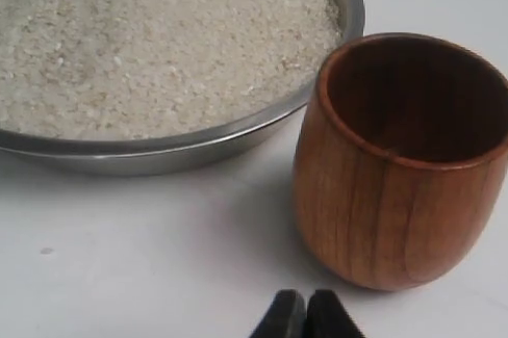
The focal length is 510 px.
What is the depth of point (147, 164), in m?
0.210
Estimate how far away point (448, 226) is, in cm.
16.3
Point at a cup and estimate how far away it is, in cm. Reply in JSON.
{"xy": [403, 201], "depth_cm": 15.5}
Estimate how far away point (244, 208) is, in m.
0.227
